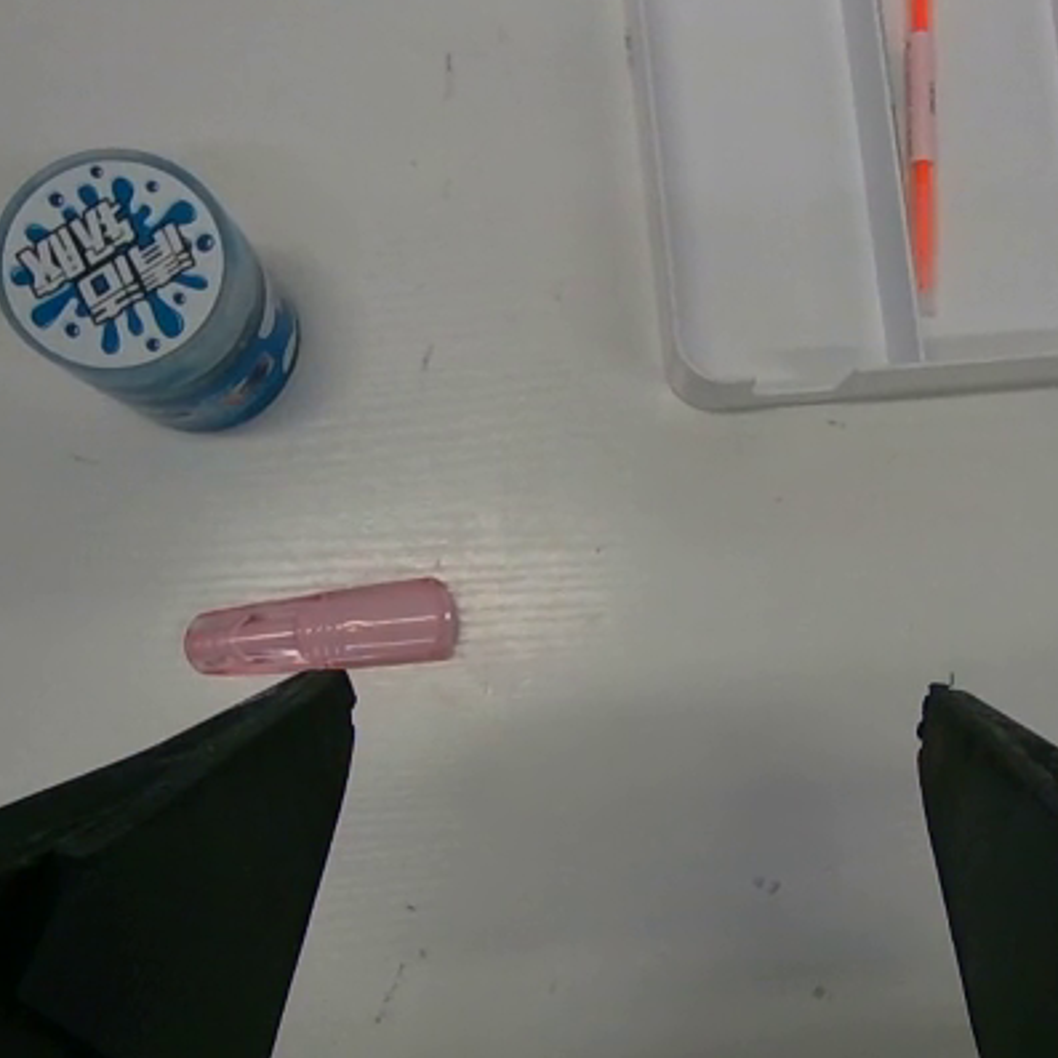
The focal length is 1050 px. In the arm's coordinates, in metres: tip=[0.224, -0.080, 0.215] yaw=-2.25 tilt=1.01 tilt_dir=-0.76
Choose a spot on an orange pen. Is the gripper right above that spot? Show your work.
Orange pen: at (923, 57)
Going straight down, the gripper lands at: (582, 709)
Gap right in the picture ≈ 0.116 m
Gap up in the picture ≈ 0.232 m
Picture right, in the arm's axes = (cos(yaw), sin(yaw)) = (cos(-2.25), sin(-2.25)) = (-0.628, -0.778)
Picture up, in the arm's axes = (-sin(yaw), cos(yaw)) = (0.778, -0.628)
Move = gap right × picture right + gap up × picture up = 0.116 × (-0.628, -0.778) + 0.232 × (0.778, -0.628) = (0.108, -0.236) m
Target = tip + move = (0.224, -0.080) + (0.108, -0.236) = (0.332, -0.316) m
Distance to move = √(0.108² + (-0.236)²) = 0.260 m
Lined up (within 0.02 m)? 0.260 ≥ 0.02, so no
